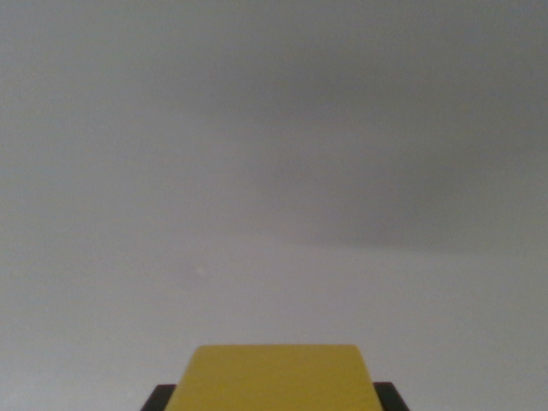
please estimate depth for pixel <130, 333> 10.5 in.
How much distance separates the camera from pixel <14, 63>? 10.3 in.
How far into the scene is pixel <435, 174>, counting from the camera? 10.2 in.
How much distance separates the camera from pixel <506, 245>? 10.2 in.
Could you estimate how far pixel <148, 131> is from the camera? 10.3 in.
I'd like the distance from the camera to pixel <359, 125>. 10.2 in.
